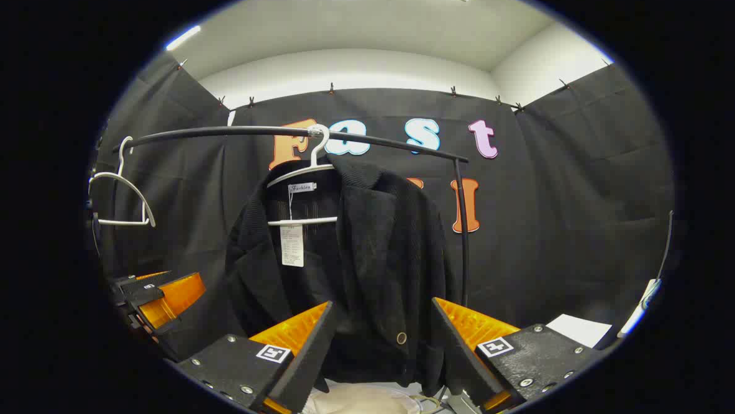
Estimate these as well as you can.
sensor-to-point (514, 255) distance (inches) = 35.7
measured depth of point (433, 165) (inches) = 38.3
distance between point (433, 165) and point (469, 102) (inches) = 25.9
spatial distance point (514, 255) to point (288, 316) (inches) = 47.0
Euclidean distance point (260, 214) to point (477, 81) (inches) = 91.6
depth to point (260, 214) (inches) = 12.3
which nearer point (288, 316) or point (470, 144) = point (288, 316)
